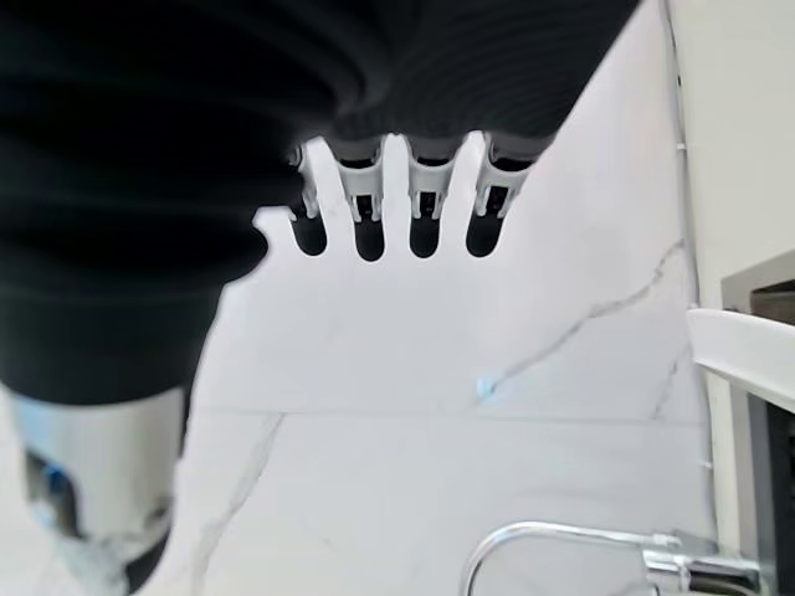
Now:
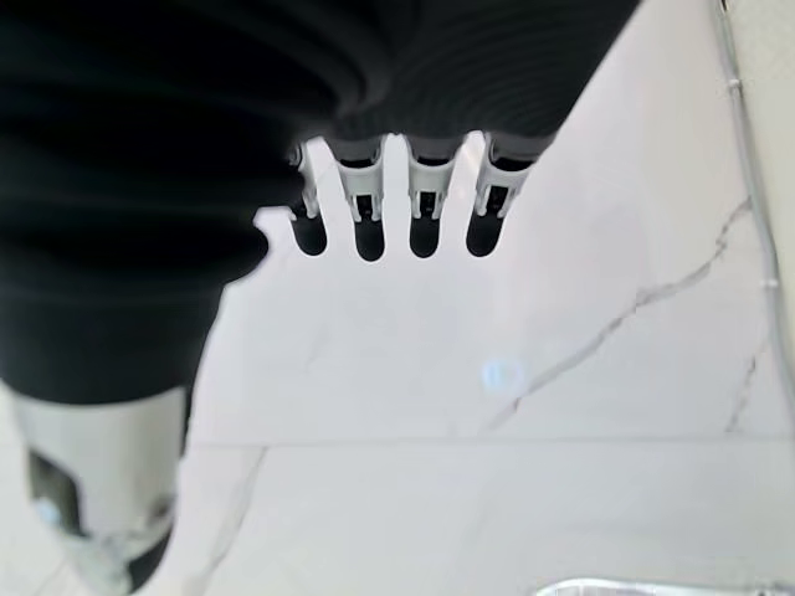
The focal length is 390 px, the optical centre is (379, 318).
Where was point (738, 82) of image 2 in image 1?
[684, 146]
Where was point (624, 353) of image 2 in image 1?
[578, 353]
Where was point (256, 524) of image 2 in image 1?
[271, 477]
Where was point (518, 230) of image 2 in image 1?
[504, 250]
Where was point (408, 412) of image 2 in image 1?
[404, 391]
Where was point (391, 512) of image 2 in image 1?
[386, 471]
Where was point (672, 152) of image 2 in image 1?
[627, 198]
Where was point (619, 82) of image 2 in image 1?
[591, 139]
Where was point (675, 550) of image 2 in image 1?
[606, 509]
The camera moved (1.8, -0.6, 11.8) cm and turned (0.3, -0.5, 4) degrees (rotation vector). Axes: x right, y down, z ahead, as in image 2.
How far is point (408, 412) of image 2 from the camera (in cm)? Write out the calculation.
Match in image 1: (404, 391)
Lens distortion: small
With the camera's turn undone = (404, 391) rotated by (-0.3, 0.5, -4) degrees = (413, 391)
Parallax in y = 391 - 412 = -21 px
Pixels from centre = 391 - 318 = 73 px
Depth = (focal length × move down - pixels from centre × move ahead) / parallax = (390 × (-0.6) - 73 × 11.8) / (-21) = (-234 - 861.4) / (-21) = -1095.4 / (-21) = 52.2 cm
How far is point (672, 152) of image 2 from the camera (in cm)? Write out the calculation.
Match in image 1: (627, 198)
Lens distortion: small
With the camera's turn undone = (627, 198) rotated by (-0.3, 0.5, -4) degrees = (622, 182)
Parallax in x = 622 - 672 = -50 px
Pixels from centre = 622 - 379 = 243 px
Depth = (focal length × move right - pixels from centre × move ahead) / parallax = (390 × 1.8 - 243 × 11.8) / (-50) = (702 - 2867.4) / (-50) = -2165.4 / (-50) = 43.3 cm
